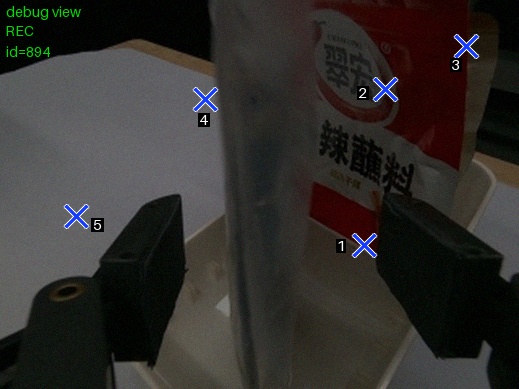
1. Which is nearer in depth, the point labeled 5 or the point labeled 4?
The point labeled 5
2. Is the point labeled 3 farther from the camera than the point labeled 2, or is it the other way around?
The point labeled 2
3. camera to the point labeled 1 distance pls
235 mm
